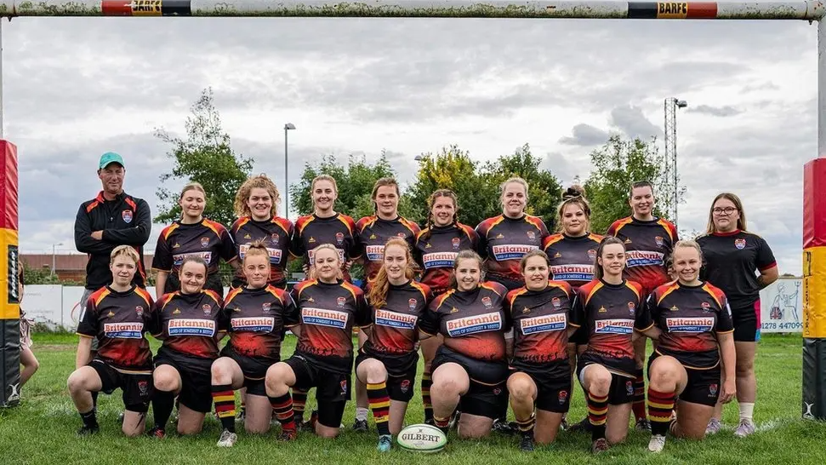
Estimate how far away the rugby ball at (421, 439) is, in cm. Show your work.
Edge pixels: (397, 435), (447, 441)
Actual size: about 34.9 cm
Size in the image = sqrt((447 - 397)^2 + (441 - 435)^2) = 50 px
Focal length: about 750 px
Depth = focal length * actual size / size in the image = 750 * 34.9 / 50 = 523.5 cm
